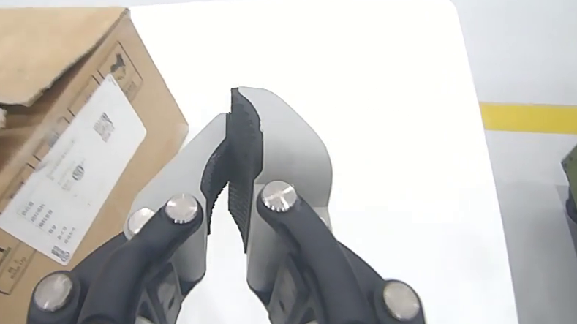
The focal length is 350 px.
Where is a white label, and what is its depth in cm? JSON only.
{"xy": [58, 202], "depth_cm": 24.7}
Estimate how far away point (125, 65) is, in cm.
29.0
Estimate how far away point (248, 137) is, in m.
0.108
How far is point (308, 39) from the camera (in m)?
0.452
